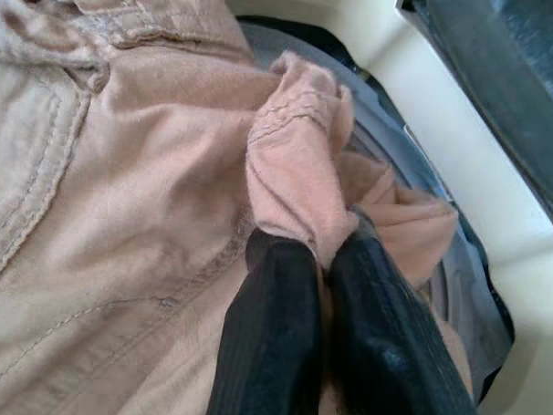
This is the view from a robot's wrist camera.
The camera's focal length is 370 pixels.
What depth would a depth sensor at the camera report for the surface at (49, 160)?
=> about 9.2 cm
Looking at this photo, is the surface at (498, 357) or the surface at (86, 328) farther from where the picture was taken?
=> the surface at (498, 357)
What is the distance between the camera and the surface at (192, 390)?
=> about 9.2 cm
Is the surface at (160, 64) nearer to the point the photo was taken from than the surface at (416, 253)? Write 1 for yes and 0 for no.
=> 1
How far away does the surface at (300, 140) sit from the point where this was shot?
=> about 8.1 cm
